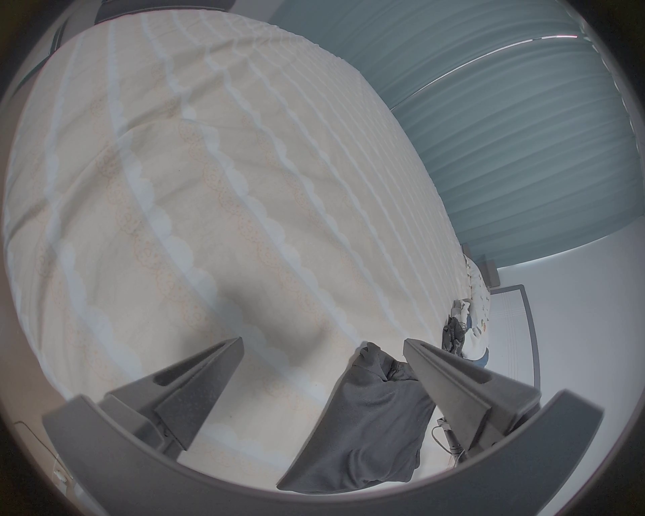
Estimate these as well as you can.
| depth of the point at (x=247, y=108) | 16.8cm |
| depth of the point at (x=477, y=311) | 75.1cm |
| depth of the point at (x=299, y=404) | 13.3cm |
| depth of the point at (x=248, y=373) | 11.6cm |
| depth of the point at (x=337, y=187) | 24.3cm |
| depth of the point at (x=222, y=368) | 6.9cm |
